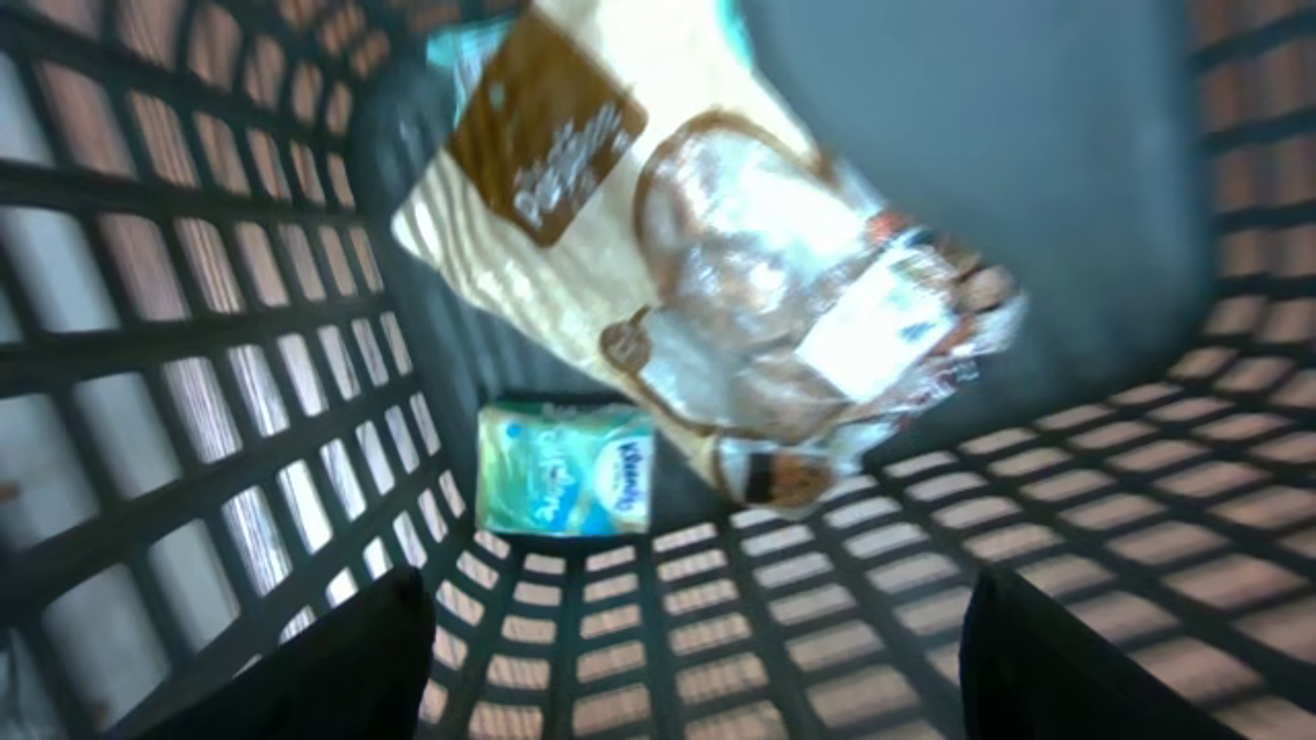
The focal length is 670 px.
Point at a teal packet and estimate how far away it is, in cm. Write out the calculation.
Location: (564, 453)
Edges: (480, 467), (651, 473)
Size in pixels = √((651 - 480)² + (473 - 467)²) = 171 px
Actual size ≈ 7.2 cm
Distance = focal length · actual size / size in pixels = 670 · 7.2 / 171 = 28.2 cm
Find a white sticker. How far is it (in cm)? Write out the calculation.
Location: (889, 321)
Edges: (830, 379), (921, 288)
Size in pixels = √((921 - 830)² + (379 - 288)²) = 129 px
Actual size ≈ 5.1 cm
Distance = focal length · actual size / size in pixels = 670 · 5.1 / 129 = 26.5 cm
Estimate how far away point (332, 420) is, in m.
0.215
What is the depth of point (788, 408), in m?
0.286
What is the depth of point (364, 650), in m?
0.079
